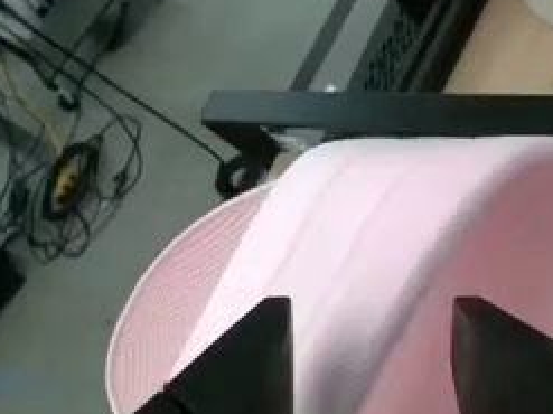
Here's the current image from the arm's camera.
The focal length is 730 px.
Distance from camera: which is greater, the point at 32,191 or the point at 263,354?
=> The point at 32,191.
What's the range from the camera to the point at 57,323?
=> About 7.0 feet.
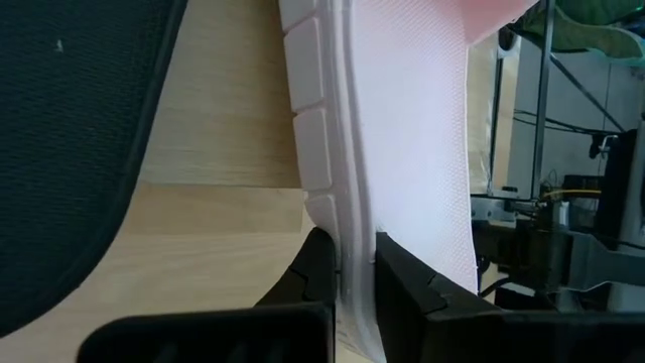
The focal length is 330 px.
Distance from camera: which is greater, the point at 338,113 or the point at 493,117?
=> The point at 493,117.
What's the range from the camera to the point at 283,266?
=> About 1.0 feet.
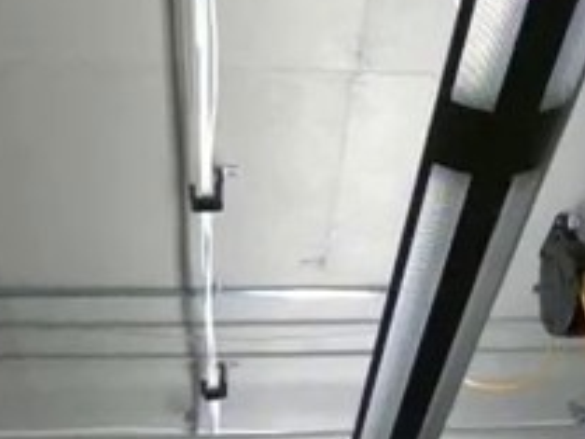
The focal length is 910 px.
Distance from camera: which is greater, the point at 384,99 or the point at 242,267?
=> The point at 242,267.
What's the range from the camera to the point at 275,412?
=> About 11.2 feet.
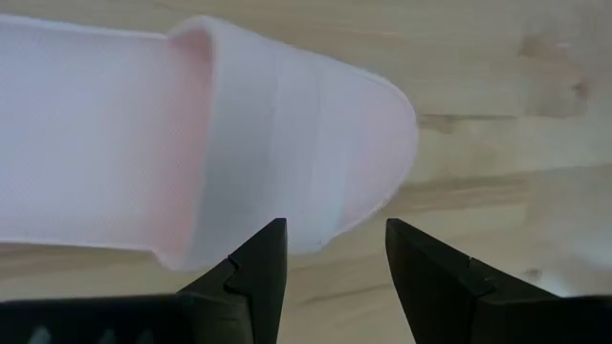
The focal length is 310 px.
Distance from camera: which is greater, the point at 557,282 or the point at 56,227?
=> The point at 557,282.
What's the range from the camera to the point at 236,214?
=> About 0.4 feet.
